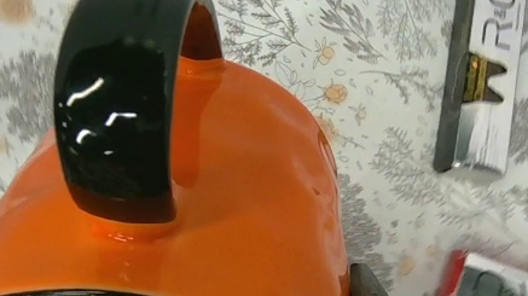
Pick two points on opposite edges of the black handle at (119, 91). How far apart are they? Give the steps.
Actual size ≈ 1.5 cm
Edge pixels: (54, 78), (173, 102)
Size in the image = √((173 - 54)² + (102 - 78)²) = 121 px
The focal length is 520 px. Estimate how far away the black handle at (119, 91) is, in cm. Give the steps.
Depth = focal length × actual size / size in the image = 520 × 1.5 / 121 = 6.4 cm
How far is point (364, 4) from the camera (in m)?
0.481
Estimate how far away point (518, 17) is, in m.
0.452
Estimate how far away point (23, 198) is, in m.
0.092
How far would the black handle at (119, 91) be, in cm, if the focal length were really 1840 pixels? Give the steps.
Depth = focal length × actual size / size in the image = 1840 × 1.5 / 121 = 22.8 cm
